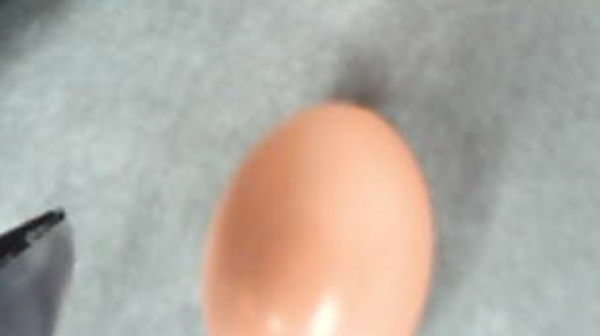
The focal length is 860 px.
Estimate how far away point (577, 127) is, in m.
0.185
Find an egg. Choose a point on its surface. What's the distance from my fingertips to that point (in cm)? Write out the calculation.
Where the fingertips would meet: pixel (387, 235), depth ≈ 13.4 cm
Egg: pixel (320, 262), depth ≈ 15.0 cm
Ahead = object depth - fingertip depth = 15.0 - 13.4 = 1.6 cm
Right of the fingertips ≈ -1.2 cm
Down from the fingertips ≈ 0.8 cm
Total distance = √(ahead² + right² + down²) = √(1.6² + (-1.2)² + 0.8²) = 2.2 cm
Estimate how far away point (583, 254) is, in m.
0.181
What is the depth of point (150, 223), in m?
0.191
